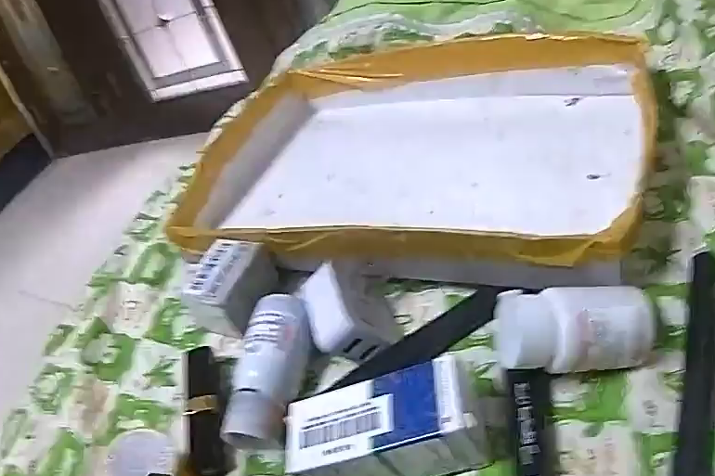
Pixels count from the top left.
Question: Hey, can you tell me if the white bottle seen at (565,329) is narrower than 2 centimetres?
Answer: No

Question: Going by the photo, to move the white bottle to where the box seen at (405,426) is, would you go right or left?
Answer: Left

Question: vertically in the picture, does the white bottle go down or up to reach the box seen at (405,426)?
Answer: Down

